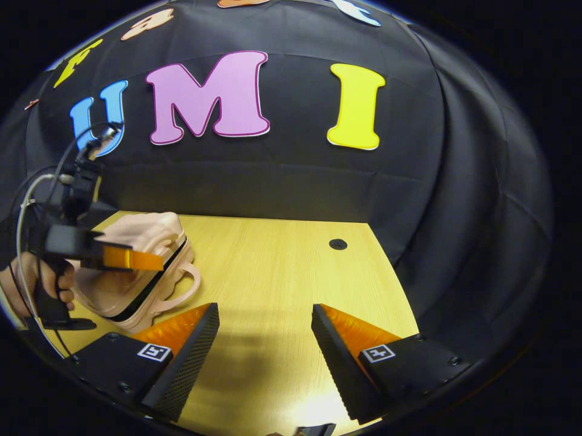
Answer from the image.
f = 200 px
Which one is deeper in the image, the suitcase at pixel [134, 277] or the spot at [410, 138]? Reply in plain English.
From the camera's viewpoint, the farther of the spot at [410, 138] and the suitcase at pixel [134, 277] is the spot at [410, 138].
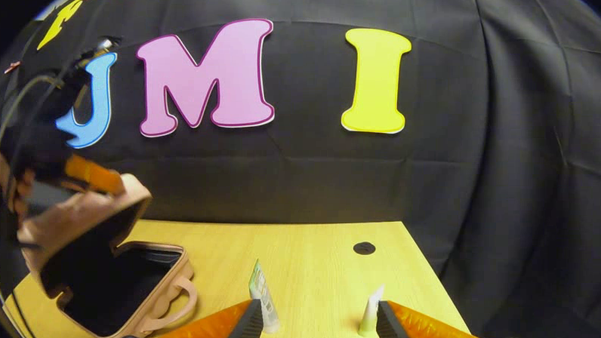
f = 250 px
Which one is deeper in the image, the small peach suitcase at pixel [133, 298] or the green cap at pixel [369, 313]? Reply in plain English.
From the camera's viewpoint, the farther of the green cap at pixel [369, 313] and the small peach suitcase at pixel [133, 298] is the small peach suitcase.
